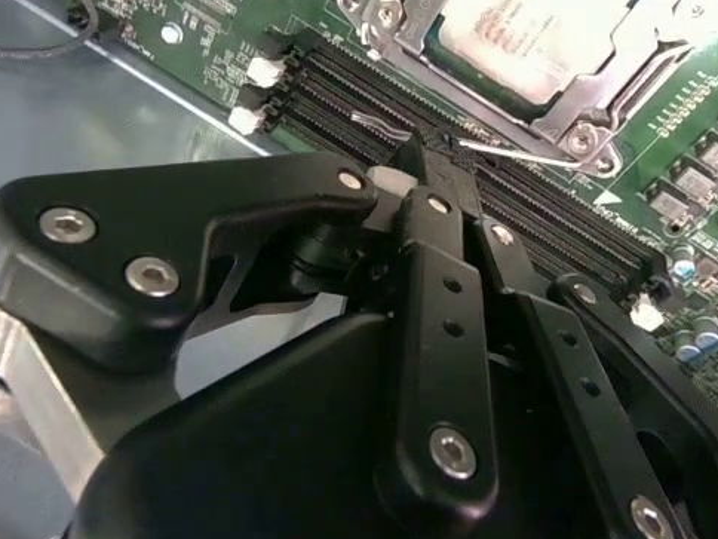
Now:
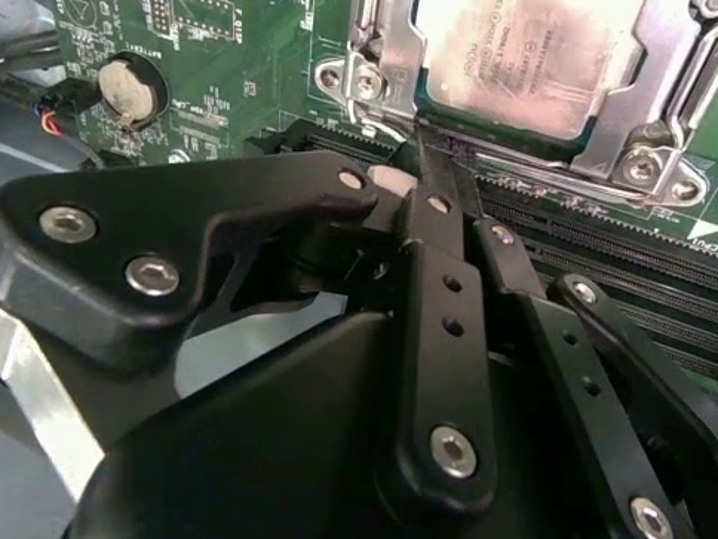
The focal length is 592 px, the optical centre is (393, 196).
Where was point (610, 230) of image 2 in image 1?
[541, 184]
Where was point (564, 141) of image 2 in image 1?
[531, 105]
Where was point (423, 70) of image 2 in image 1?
[440, 17]
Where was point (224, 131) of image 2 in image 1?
[229, 18]
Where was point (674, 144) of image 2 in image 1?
[610, 128]
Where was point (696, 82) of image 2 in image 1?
[641, 86]
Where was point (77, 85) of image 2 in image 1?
out of view
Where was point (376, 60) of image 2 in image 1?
out of view
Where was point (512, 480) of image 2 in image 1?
on the gripper
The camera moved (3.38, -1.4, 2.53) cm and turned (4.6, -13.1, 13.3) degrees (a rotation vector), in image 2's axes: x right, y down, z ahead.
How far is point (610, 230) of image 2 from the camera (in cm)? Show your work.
Match in image 1: (541, 184)
Lens distortion: small
With the camera's turn undone = (541, 184) rotated by (-4.6, 13.1, -13.3) degrees = (693, 179)
Parallax in x = 693 - 610 = 83 px
Pixels from centre = 693 - 393 = 300 px
Depth = (focal length * move right - pixels from centre * move ahead) / parallax = (592 * 3.38 - 300 * 2.53) / 83 = (2000.96 - 759) / 83 = 1241.96 / 83 = 15.0 cm
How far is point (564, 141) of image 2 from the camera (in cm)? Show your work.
Match in image 1: (531, 105)
Lens distortion: small
With the camera's turn undone = (531, 105) rotated by (-4.6, 13.1, -13.3) degrees = (659, 100)
Parallax in x = 659 - 564 = 95 px
Pixels from centre = 659 - 393 = 266 px
Depth = (focal length * move right - pixels from centre * move ahead) / parallax = (592 * 3.38 - 266 * 2.53) / 95 = (2000.96 - 672.98) / 95 = 1327.98 / 95 = 14.0 cm
